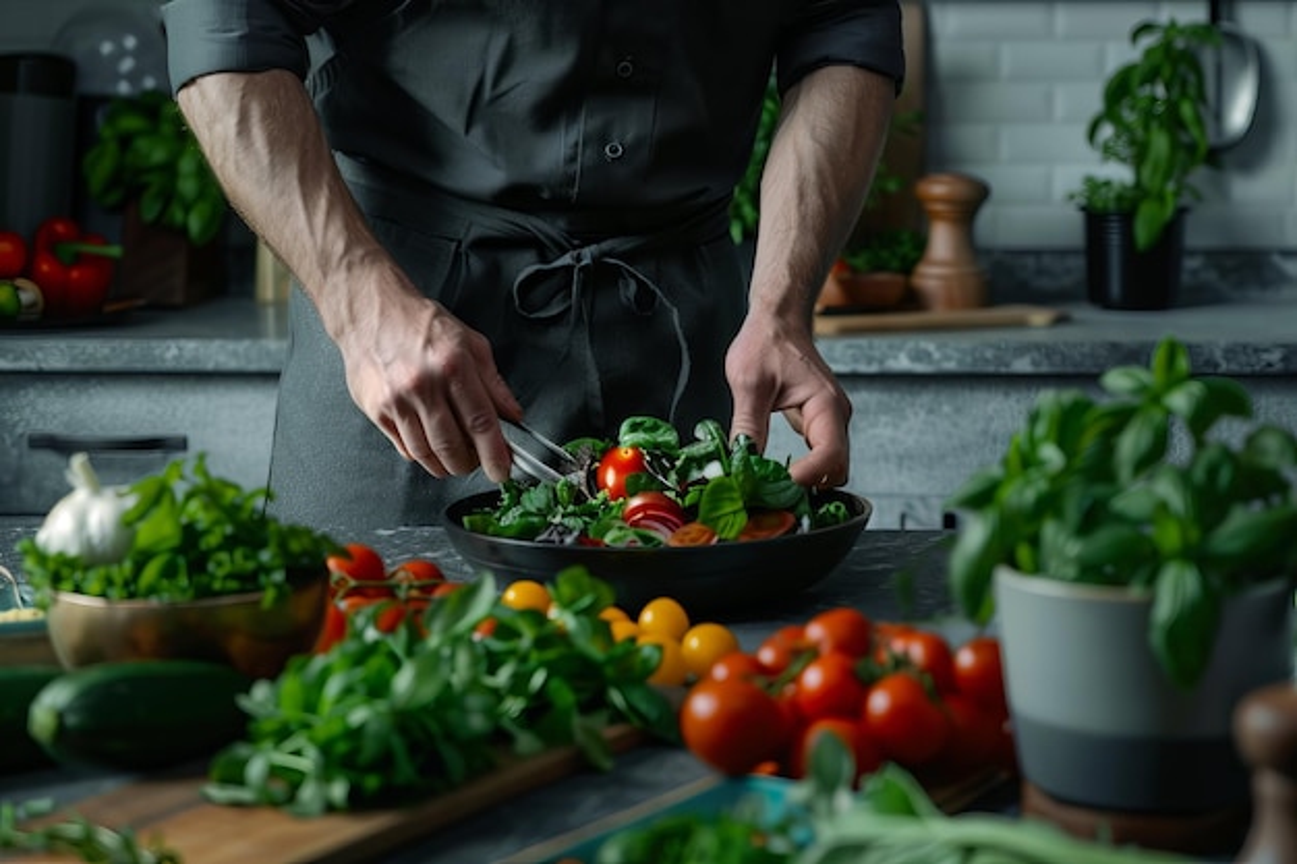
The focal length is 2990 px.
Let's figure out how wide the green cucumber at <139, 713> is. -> 0.06 m.
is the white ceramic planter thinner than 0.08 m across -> No.
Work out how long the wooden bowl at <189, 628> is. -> 0.15 m.
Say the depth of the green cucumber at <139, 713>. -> 1.60 m.
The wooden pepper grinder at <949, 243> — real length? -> 0.17 m.
